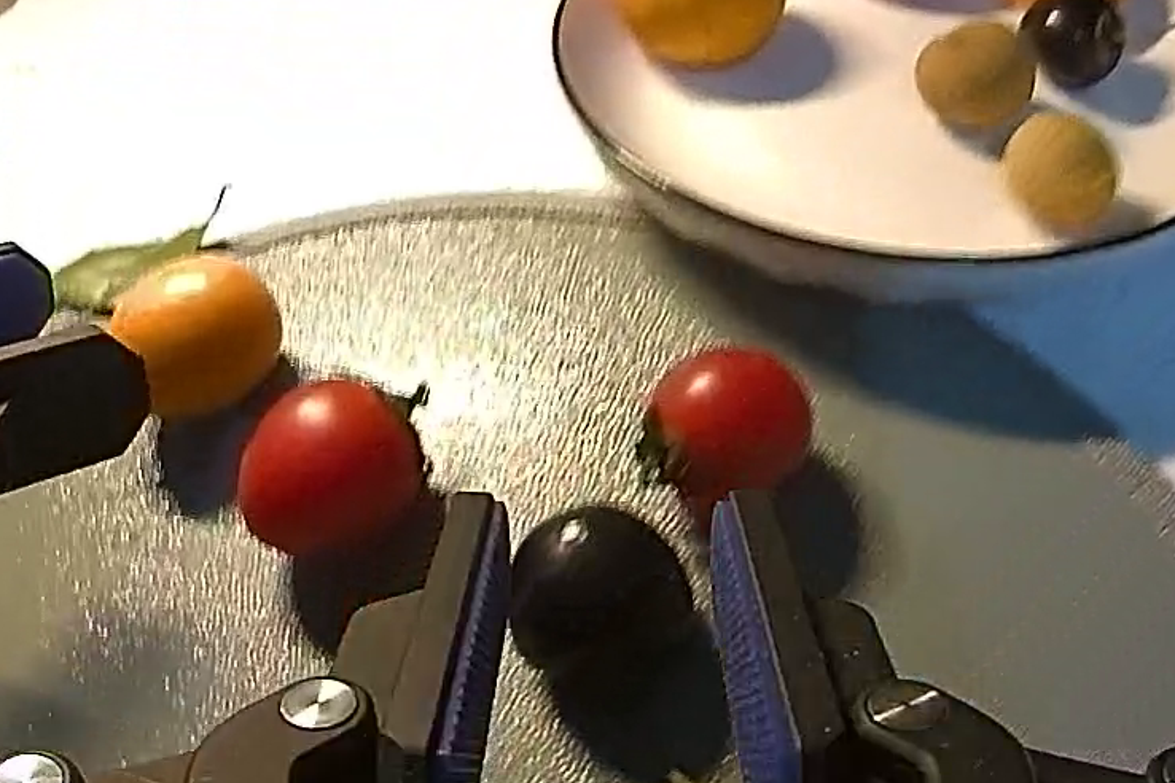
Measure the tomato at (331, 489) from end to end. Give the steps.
Real size ≈ 2.9 cm
Endpoints: (331, 379), (331, 549)
Apparent size = 549 − 379 = 170 px
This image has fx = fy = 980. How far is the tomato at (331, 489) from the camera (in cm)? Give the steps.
Depth = focal length × real size / apparent size = 980 × 2.9 / 170 = 16.7 cm
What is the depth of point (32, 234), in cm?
25.3
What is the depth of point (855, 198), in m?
0.213
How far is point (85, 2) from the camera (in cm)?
35.5
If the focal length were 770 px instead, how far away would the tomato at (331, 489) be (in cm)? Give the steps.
Depth = focal length × real size / apparent size = 770 × 2.9 / 170 = 13.1 cm
